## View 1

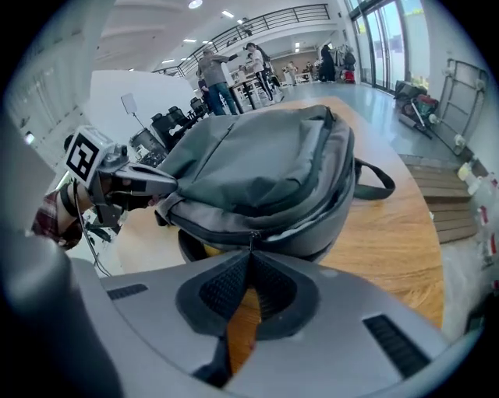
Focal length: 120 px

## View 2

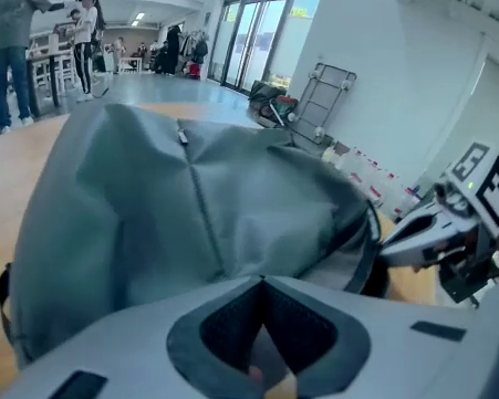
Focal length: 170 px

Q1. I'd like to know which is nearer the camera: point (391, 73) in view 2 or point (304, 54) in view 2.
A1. Point (391, 73) in view 2

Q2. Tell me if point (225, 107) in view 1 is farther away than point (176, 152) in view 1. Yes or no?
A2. Yes

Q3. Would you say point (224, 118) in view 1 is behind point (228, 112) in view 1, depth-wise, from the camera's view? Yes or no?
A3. No

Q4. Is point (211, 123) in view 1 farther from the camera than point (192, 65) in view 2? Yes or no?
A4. No

